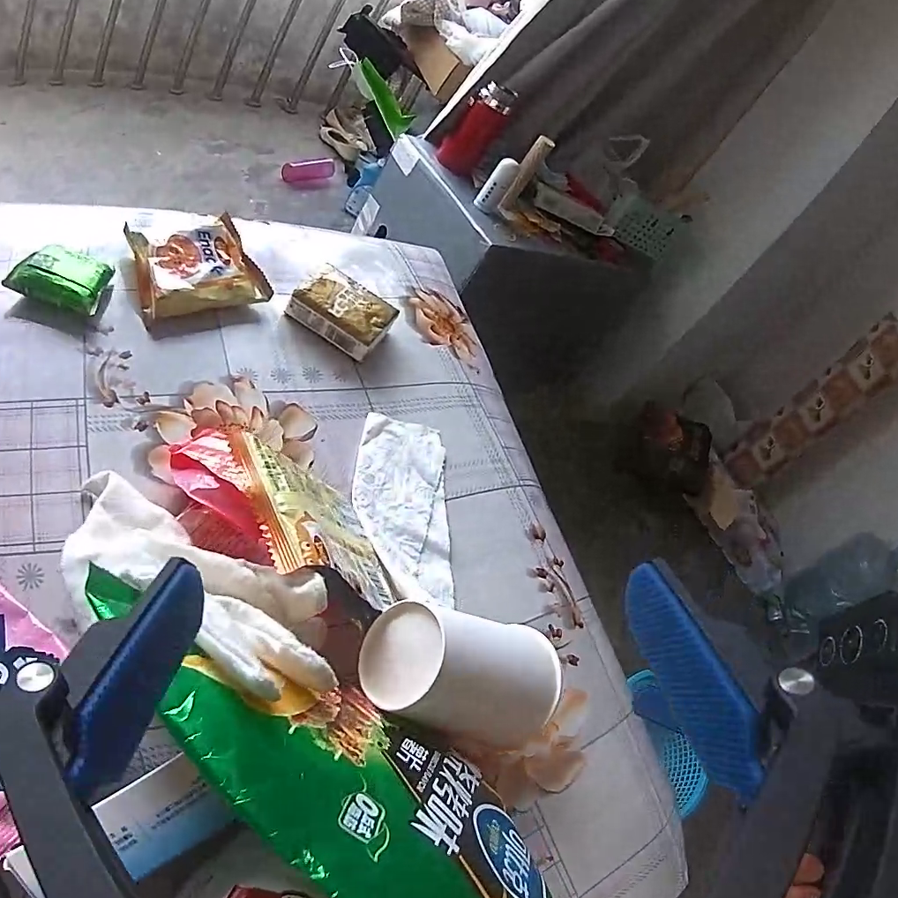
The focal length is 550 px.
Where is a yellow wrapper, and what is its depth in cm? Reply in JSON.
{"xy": [294, 505], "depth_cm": 23.2}
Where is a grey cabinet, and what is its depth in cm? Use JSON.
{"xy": [497, 249], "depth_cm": 85.1}
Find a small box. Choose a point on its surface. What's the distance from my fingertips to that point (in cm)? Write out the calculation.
Where the fingertips would meet: at (407, 561), depth ≈ 13.1 cm
Small box: at (343, 309), depth ≈ 40.6 cm
Forward = object depth − fingertip depth = 40.6 − 13.1 = 27.5 cm
Right of the fingertips ≈ -4.9 cm
Down from the fingertips ≈ -11.9 cm
Total distance = √(forward² + right² + down²) = √(27.5² + (-4.9)² + (-11.9)²) = 30.4 cm
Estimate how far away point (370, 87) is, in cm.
113.0
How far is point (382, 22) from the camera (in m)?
1.228
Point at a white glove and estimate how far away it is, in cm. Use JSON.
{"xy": [231, 602], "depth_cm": 18.7}
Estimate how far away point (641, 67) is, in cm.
96.0
